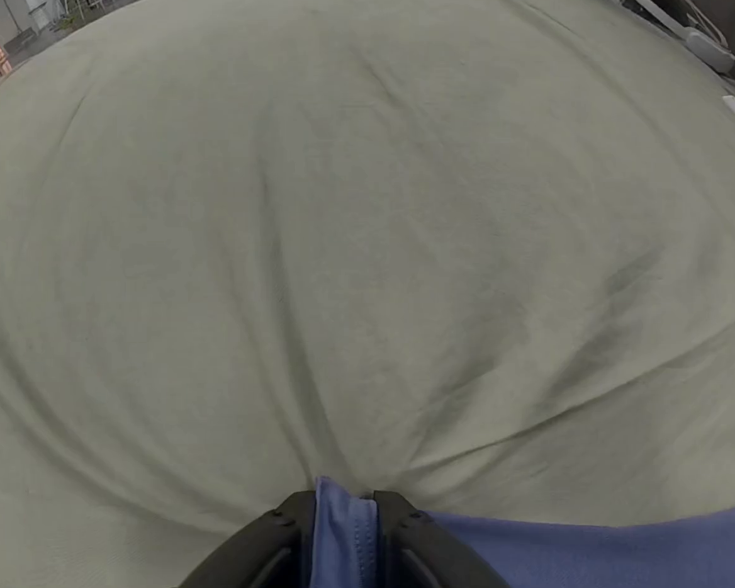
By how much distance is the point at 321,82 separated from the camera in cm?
18.3

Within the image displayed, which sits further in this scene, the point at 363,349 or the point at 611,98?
the point at 611,98

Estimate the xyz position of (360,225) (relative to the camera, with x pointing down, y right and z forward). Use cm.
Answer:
(-2.5, -0.2, 12.9)

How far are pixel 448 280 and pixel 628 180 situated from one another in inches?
5.31

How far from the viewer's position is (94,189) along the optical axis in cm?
14.5

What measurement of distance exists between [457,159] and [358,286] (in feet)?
0.26

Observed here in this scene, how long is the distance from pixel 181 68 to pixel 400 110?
0.563 ft

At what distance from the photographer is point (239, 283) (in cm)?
11.6

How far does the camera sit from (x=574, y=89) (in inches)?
8.01

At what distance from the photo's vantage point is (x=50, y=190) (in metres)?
0.15

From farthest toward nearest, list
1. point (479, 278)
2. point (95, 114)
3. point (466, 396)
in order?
1. point (95, 114)
2. point (479, 278)
3. point (466, 396)

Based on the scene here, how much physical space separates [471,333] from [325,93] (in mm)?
149

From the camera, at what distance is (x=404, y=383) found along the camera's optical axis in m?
0.10

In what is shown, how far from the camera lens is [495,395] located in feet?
0.34

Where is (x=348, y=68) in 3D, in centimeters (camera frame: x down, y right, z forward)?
(-13.8, -1.0, 19.2)

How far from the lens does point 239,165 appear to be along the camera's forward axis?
14.6cm

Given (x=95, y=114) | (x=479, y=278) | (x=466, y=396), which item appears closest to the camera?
(x=466, y=396)

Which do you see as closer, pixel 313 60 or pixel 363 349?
pixel 363 349

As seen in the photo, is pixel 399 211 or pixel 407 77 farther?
pixel 407 77

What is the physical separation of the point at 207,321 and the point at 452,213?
0.10m

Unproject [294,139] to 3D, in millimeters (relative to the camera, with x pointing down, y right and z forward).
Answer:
(-72, -32, 155)

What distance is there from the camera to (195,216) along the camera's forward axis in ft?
0.43

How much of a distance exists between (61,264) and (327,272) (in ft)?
0.40
